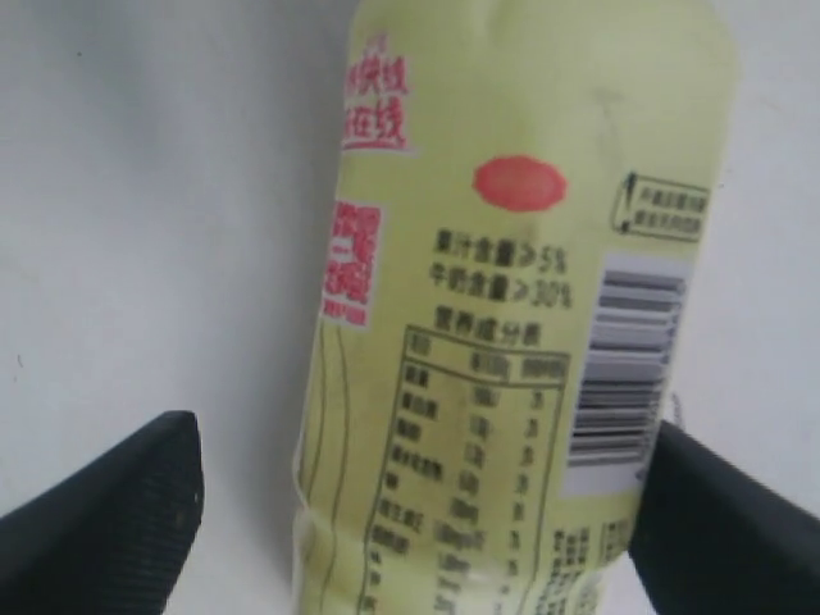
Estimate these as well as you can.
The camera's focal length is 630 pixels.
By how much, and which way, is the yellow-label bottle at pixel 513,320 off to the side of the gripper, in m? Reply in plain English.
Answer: I'd say 0.014 metres right.
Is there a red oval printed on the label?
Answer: Yes, there is a red oval near the upper part of the label.
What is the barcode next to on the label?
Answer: The barcode is next to the printed nutrition table, on its right.
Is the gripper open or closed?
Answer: The gripper is open, with its two dark fingers spread apart.
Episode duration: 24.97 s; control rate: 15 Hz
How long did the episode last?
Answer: The episode lasted 24.97 s.
